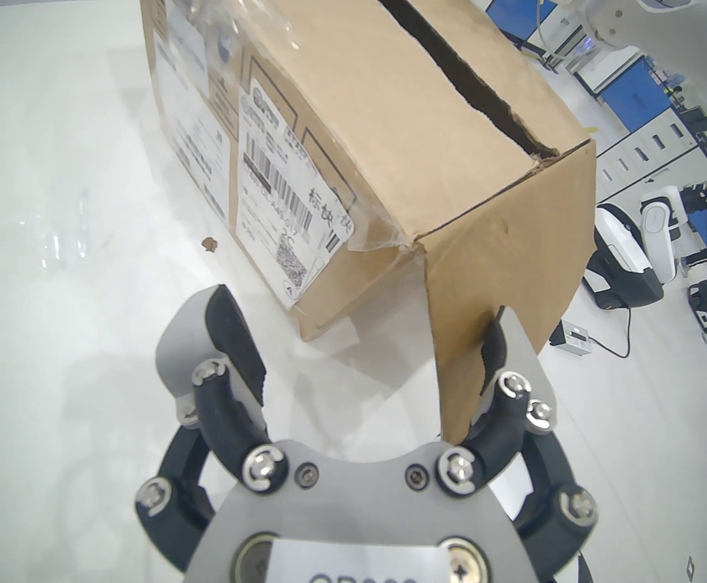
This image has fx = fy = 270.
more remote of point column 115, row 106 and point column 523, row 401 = point column 115, row 106
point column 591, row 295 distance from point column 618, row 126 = 4.72 meters
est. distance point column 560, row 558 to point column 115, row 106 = 0.39 meters
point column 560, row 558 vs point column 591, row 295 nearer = point column 560, row 558
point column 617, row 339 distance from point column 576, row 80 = 5.17 meters
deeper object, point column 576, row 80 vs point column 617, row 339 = point column 576, row 80
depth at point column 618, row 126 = 4.10 meters
